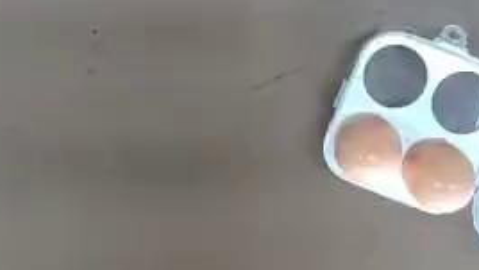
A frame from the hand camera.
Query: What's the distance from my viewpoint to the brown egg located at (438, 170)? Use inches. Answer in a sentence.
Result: The brown egg located at (438, 170) has a depth from the camera of 16.3 inches.
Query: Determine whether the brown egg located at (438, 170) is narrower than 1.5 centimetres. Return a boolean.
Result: false
